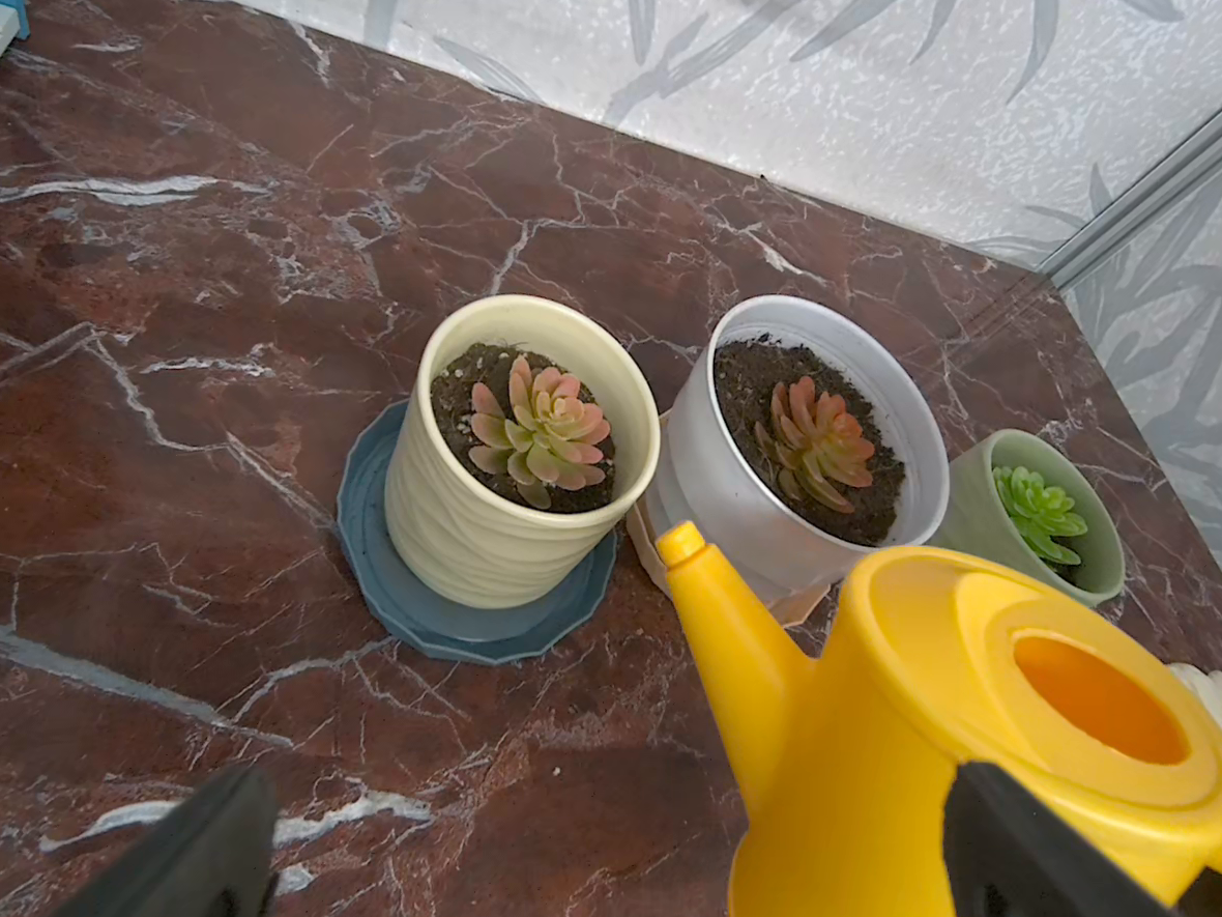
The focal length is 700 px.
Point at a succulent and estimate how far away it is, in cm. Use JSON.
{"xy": [817, 447], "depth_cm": 32.8}
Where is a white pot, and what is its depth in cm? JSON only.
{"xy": [486, 550], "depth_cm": 27.0}
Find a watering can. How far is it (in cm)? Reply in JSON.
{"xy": [969, 666], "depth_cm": 16.8}
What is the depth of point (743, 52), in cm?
59.7
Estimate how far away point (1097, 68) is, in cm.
66.4
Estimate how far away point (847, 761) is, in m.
0.180
